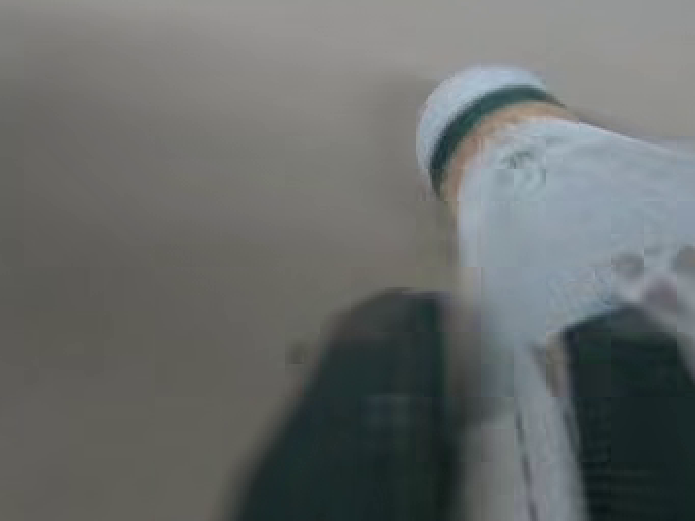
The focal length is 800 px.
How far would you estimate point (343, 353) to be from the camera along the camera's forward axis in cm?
7.7

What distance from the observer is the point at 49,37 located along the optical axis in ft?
0.55

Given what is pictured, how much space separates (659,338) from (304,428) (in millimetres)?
35

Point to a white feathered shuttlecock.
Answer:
(661,255)

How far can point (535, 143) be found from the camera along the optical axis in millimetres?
124

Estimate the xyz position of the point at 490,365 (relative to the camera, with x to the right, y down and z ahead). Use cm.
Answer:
(1.6, 1.2, 9.1)

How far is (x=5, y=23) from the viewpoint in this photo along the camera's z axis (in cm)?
17.1

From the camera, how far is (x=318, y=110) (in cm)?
15.2

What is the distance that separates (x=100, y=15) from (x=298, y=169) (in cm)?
6.2

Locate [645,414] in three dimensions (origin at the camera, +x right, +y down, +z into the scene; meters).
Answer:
(0.026, 0.013, 0.068)

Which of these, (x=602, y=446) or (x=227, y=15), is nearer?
(x=602, y=446)

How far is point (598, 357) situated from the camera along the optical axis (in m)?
0.07

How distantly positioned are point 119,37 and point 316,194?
0.06m

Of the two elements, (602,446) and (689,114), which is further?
(689,114)

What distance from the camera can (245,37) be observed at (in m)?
0.17

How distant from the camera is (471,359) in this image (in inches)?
3.61

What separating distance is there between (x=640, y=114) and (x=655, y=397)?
0.09 meters
